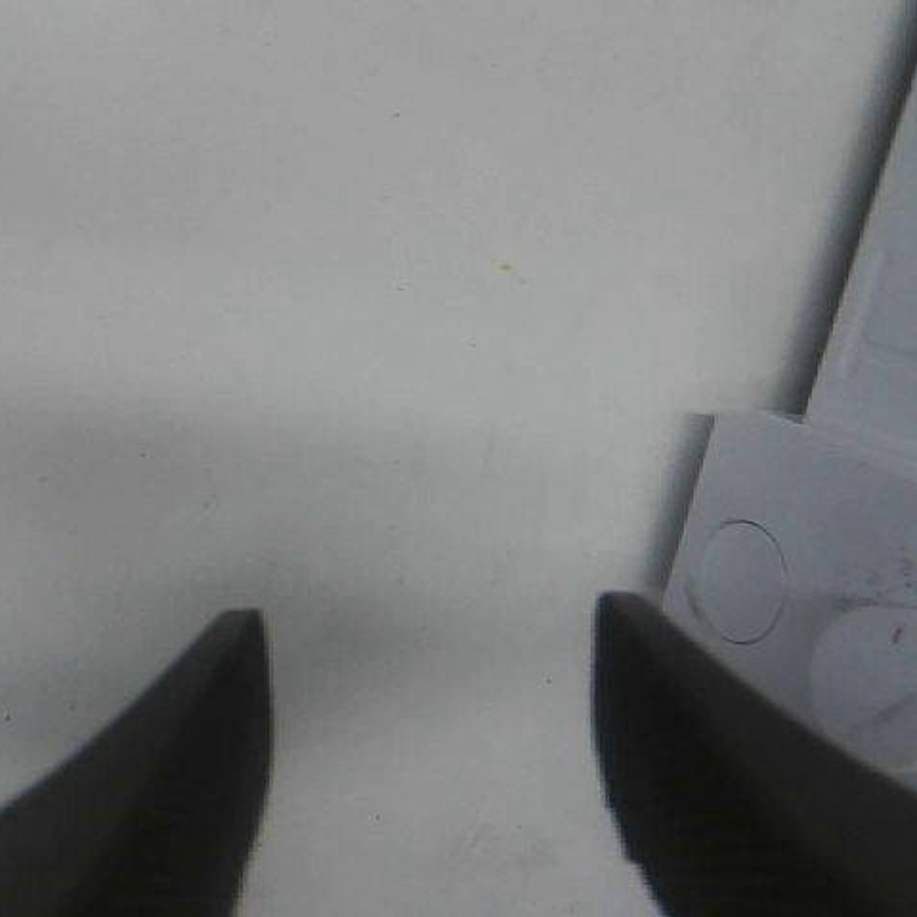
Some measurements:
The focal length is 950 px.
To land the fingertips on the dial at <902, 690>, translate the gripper 4.2 inches to the right, 2.3 inches down and 2.9 inches forward.
